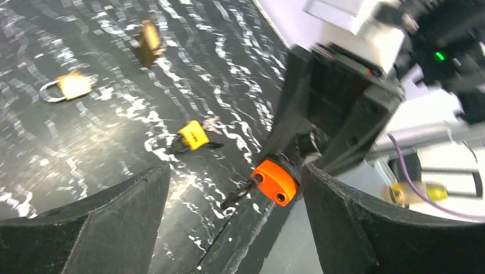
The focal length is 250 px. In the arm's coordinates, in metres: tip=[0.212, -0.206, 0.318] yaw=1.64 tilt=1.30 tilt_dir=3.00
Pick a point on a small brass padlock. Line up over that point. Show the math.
Small brass padlock: pixel (148, 39)
Going straight down, the gripper lands at: (118, 205)
Error right in the image ≈ -0.006 m, after correcting for the viewing angle (in raw pixels, the point is right of the landing spot)
Error up in the image ≈ 0.274 m
Image right, in the arm's axes = (cos(yaw), sin(yaw)) = (cos(1.64), sin(1.64)) = (-0.069, 0.998)
Image up, in the arm's axes = (-sin(yaw), cos(yaw)) = (-0.998, -0.069)
Move = error right * image right + error up * image up = -0.006 * (-0.069, 0.998) + 0.274 * (-0.998, -0.069) = (-0.273, -0.025) m
Target = tip + move = (0.212, -0.206) + (-0.273, -0.025) = (-0.061, -0.231) m
Distance to move = sqrt((-0.273)^2 + (-0.025)^2) = 0.274 m
Already lined up (within 0.02 m)? 0.274 >= 0.02, so no
